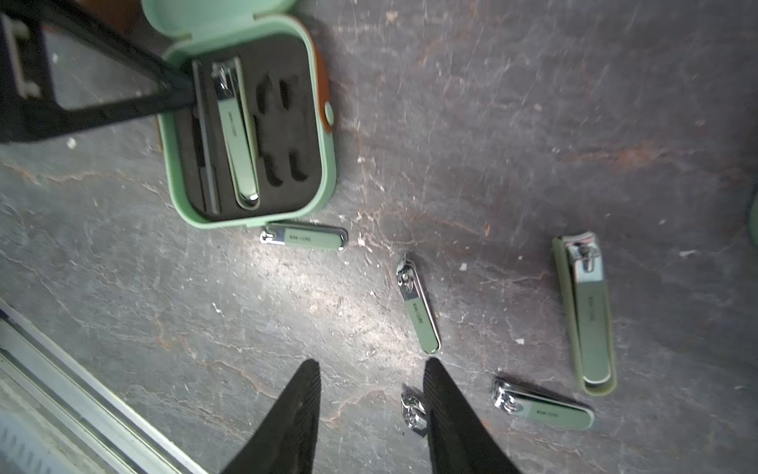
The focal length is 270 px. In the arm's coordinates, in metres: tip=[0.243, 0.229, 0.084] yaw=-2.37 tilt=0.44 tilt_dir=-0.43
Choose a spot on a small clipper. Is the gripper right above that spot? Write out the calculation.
Small clipper: at (413, 411)
Spot straight below the gripper: (394, 308)
Error right in the image ≈ 0.014 m
Error up in the image ≈ -0.063 m
Image right, in the arm's axes = (cos(yaw), sin(yaw)) = (cos(-2.37), sin(-2.37)) = (-0.717, -0.697)
Image up, in the arm's axes = (-sin(yaw), cos(yaw)) = (0.697, -0.717)
Move = error right · image right + error up · image up = 0.014 · (-0.717, -0.697) + (-0.063) · (0.697, -0.717) = (-0.054, 0.035) m
New position = tip + move = (0.243, 0.229) + (-0.054, 0.035) = (0.189, 0.264) m
Length of the move = √((-0.054)² + 0.035²) = 0.064 m
Lined up (within 0.02 m)? 0.064 ≥ 0.02, so no
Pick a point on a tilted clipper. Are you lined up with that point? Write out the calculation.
Tilted clipper: at (417, 308)
Spot straight below the gripper: (394, 308)
Error right in the image ≈ 0.015 m
Error up in the image ≈ 0.001 m
Image right, in the arm's axes = (cos(yaw), sin(yaw)) = (cos(-2.37), sin(-2.37)) = (-0.717, -0.697)
Image up, in the arm's axes = (-sin(yaw), cos(yaw)) = (0.697, -0.717)
Move = error right · image right + error up · image up = 0.015 · (-0.717, -0.697) + 0.001 · (0.697, -0.717) = (-0.010, -0.011) m
New position = tip + move = (0.243, 0.229) + (-0.010, -0.011) = (0.233, 0.218) m
Length of the move = √((-0.010)² + (-0.011)²) = 0.015 m
Lined up (within 0.02 m)? 0.015 < 0.02, so yes
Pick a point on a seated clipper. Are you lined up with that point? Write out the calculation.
Seated clipper: at (237, 135)
Spot straight below the gripper: (394, 308)
Error right in the image ≈ -0.105 m
Error up in the image ≈ 0.105 m
Image right, in the arm's axes = (cos(yaw), sin(yaw)) = (cos(-2.37), sin(-2.37)) = (-0.717, -0.697)
Image up, in the arm's axes = (-sin(yaw), cos(yaw)) = (0.697, -0.717)
Move = error right · image right + error up · image up = -0.105 · (-0.717, -0.697) + 0.105 · (0.697, -0.717) = (0.148, -0.002) m
New position = tip + move = (0.243, 0.229) + (0.148, -0.002) = (0.391, 0.227) m
Length of the move = √(0.148² + (-0.002)²) = 0.148 m
Lined up (within 0.02 m)? 0.148 ≥ 0.02, so no
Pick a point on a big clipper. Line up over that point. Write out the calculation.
Big clipper: at (588, 313)
Spot straight below the gripper: (394, 308)
Error right in the image ≈ 0.107 m
Error up in the image ≈ 0.007 m
Image right, in the arm's axes = (cos(yaw), sin(yaw)) = (cos(-2.37), sin(-2.37)) = (-0.717, -0.697)
Image up, in the arm's axes = (-sin(yaw), cos(yaw)) = (0.697, -0.717)
Move = error right · image right + error up · image up = 0.107 · (-0.717, -0.697) + 0.007 · (0.697, -0.717) = (-0.072, -0.080) m
New position = tip + move = (0.243, 0.229) + (-0.072, -0.080) = (0.171, 0.149) m
Length of the move = √((-0.072)² + (-0.080)²) = 0.108 m
Lined up before moving (within 0.02 m)? 0.108 ≥ 0.02, so no
